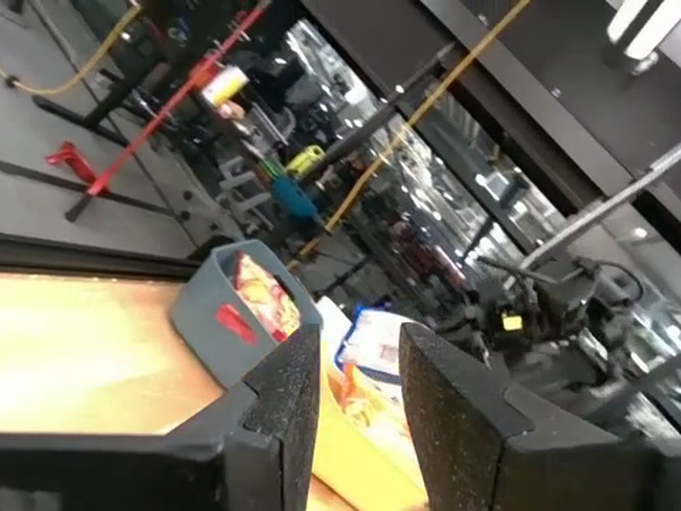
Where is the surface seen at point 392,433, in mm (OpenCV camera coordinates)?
(58, 202, 521)

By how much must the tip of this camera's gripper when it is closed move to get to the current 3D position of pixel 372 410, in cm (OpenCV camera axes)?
(3.2, 15.8, 41.6)

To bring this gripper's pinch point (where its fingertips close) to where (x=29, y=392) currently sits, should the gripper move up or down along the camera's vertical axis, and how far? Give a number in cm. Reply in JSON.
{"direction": "down", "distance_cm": 6.4}

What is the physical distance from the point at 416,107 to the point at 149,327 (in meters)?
3.393

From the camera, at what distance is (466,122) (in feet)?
11.368

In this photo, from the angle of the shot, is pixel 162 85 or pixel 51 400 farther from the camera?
pixel 162 85

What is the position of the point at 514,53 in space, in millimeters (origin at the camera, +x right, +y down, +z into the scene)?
(1238, -1448, 3362)

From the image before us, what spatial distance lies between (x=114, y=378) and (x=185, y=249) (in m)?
2.642

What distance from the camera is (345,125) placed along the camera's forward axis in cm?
358.2

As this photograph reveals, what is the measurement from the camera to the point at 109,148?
291.6cm

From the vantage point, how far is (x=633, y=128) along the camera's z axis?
3195mm

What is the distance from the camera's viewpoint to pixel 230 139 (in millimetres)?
2224

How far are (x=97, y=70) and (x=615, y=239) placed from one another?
4017mm

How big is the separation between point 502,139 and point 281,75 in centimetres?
178.0

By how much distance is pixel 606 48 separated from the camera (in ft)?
7.636

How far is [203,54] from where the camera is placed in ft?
7.359

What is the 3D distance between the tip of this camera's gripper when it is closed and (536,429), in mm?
54

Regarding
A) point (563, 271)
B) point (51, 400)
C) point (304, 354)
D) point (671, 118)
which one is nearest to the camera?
point (304, 354)

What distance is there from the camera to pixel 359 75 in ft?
11.855

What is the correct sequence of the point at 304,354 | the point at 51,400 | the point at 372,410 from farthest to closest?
the point at 372,410 > the point at 51,400 > the point at 304,354

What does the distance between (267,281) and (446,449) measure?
44.8 centimetres

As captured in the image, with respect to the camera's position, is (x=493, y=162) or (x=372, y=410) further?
(x=493, y=162)

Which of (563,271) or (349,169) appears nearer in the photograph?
(563,271)

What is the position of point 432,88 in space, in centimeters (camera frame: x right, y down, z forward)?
(67.9, -125.1, 349.9)

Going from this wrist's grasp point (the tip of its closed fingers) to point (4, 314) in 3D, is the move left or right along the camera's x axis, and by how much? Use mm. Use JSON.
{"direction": "left", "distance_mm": 227}

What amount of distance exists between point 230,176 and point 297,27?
1.372 m

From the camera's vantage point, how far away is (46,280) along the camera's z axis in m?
0.344
